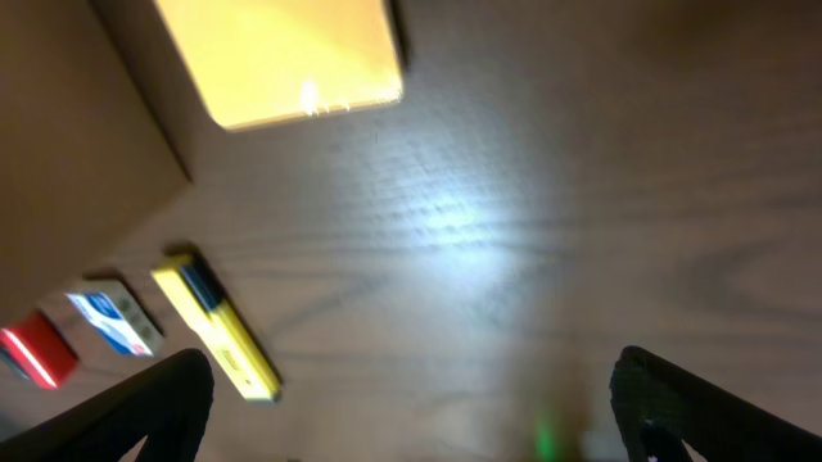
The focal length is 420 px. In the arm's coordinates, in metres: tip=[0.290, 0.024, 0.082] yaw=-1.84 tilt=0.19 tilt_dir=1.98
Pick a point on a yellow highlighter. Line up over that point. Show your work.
Yellow highlighter: pixel (184, 276)
Spot straight below the gripper: (443, 193)
Gap right in the picture ≈ -0.130 m
Gap up in the picture ≈ -0.054 m
Picture right, in the arm's axes = (cos(yaw), sin(yaw)) = (cos(-1.84), sin(-1.84)) = (-0.266, -0.964)
Picture up, in the arm's axes = (-sin(yaw), cos(yaw)) = (0.964, -0.266)
Move = gap right · picture right + gap up · picture up = -0.130 · (-0.266, -0.964) + (-0.054) · (0.964, -0.266) = (-0.017, 0.140) m
New position = tip + move = (0.290, 0.024) + (-0.017, 0.140) = (0.273, 0.164) m
Length of the move = √((-0.017)² + 0.140²) = 0.141 m
Already lined up (within 0.02 m)? 0.141 ≥ 0.02, so no
